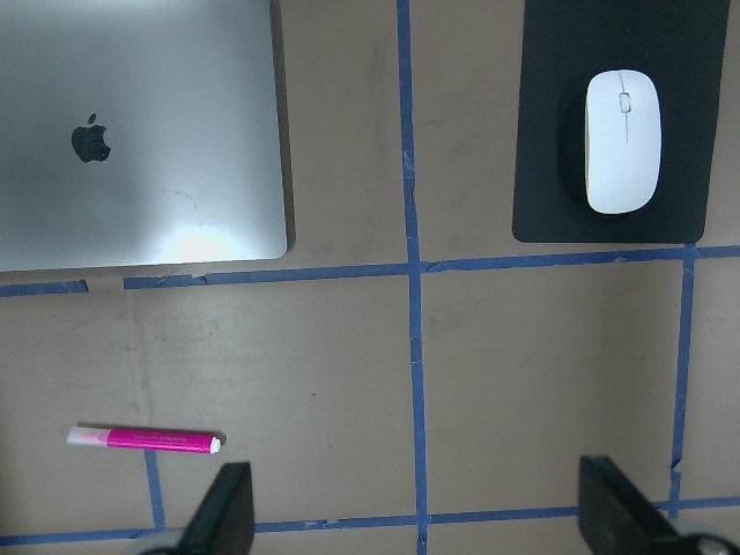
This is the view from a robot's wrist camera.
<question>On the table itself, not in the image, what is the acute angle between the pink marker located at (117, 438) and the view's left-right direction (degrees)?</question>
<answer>3</answer>
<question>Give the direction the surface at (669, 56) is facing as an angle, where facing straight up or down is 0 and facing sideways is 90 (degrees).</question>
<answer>0</answer>
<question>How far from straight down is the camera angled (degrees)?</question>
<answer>11</answer>
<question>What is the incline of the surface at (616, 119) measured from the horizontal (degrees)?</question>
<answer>9</answer>
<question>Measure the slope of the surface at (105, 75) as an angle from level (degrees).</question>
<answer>0</answer>
